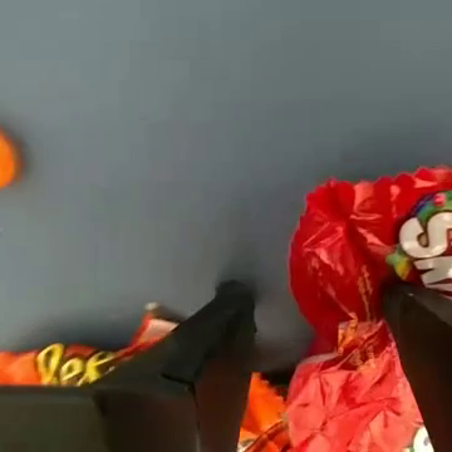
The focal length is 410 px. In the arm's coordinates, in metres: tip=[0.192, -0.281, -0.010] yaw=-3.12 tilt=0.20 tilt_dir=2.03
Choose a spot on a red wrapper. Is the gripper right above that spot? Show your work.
Red wrapper: pixel (431, 276)
Spot straight below the gripper: (320, 300)
Error right in the image ≈ 0.021 m
Error up in the image ≈ 0.018 m
Image right, in the arm's axes = (cos(yaw), sin(yaw)) = (cos(-3.12), sin(-3.12)) = (-1.000, -0.022)
Image up, in the arm's axes = (-sin(yaw), cos(yaw)) = (0.022, -1.000)
Move = error right × image right + error up × image up = 0.021 × (-1.000, -0.022) + 0.018 × (0.022, -1.000) = (-0.021, -0.018) m
Target = tip + move = (0.192, -0.281) + (-0.021, -0.018) = (0.171, -0.299) m
Distance to move = √((-0.021)² + (-0.018)²) = 0.028 m
Lined up (within 0.02 m)? 0.028 ≥ 0.02, so no
